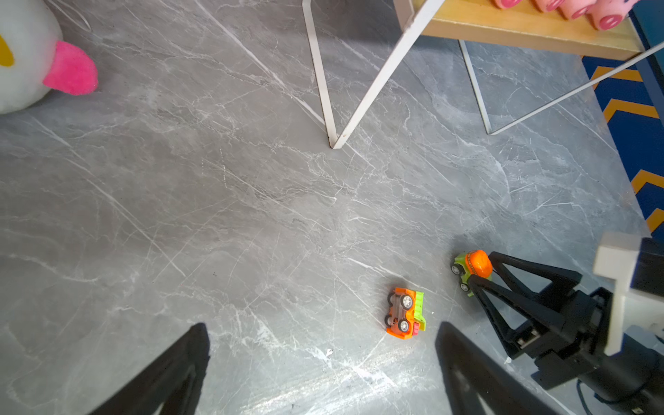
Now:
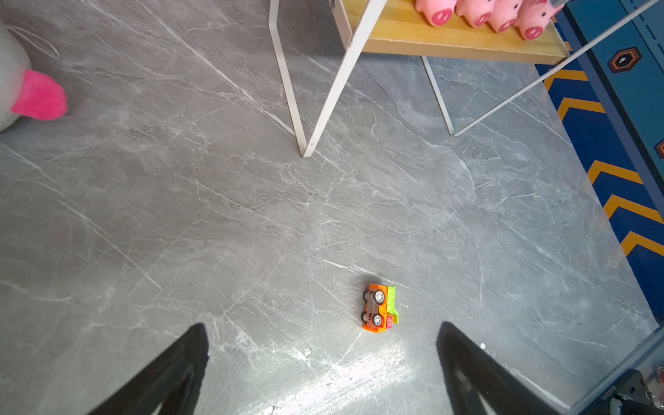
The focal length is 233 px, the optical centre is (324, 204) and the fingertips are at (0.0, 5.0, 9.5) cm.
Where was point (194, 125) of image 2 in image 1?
[223, 108]
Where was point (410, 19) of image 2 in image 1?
out of view
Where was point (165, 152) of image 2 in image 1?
[192, 135]
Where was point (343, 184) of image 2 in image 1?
[372, 180]
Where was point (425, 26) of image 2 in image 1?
[492, 8]
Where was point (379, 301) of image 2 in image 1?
[407, 306]
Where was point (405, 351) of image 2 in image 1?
[428, 359]
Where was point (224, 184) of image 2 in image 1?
[251, 172]
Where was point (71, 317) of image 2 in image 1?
[97, 299]
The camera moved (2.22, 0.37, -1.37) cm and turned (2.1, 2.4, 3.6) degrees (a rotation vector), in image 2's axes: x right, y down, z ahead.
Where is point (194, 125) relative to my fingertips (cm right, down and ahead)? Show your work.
In image 1: (223, 108)
Lens distortion: small
Without the rotation = (223, 108) rotated by (-2.1, -2.4, -3.6) degrees = (207, 123)
Parallax in x = 207 - 194 = 13 px
Pixels from centre = 207 - 324 = -117 px
Depth = (focal length * move right - pixels from centre * move ahead) / parallax = (233 * 2.22 - (-117) * (-1.37)) / 13 = (517.26 - 160.29) / 13 = 356.97 / 13 = 27.5 cm
Right of the camera: about -15.3 cm
Down from the camera: about -8.7 cm
Offset = (right, down, depth) - fingertips = (-15.3, -8.7, 27.5) - (0.0, 5.0, 9.5) = (-15.3, -13.7, 18.0) cm
Between the fingers? no
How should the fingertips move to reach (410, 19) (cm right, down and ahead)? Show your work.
In image 1: out of view, so can't triangulate
Depth by eye: about 18.6 cm
Right of the camera: about 6.9 cm
Down from the camera: about -13.8 cm
Offset = (right, down, depth) - fingertips = (6.9, -13.8, 18.6) - (0.0, 5.0, 9.5) = (6.9, -18.8, 9.1) cm
Between the fingers? no
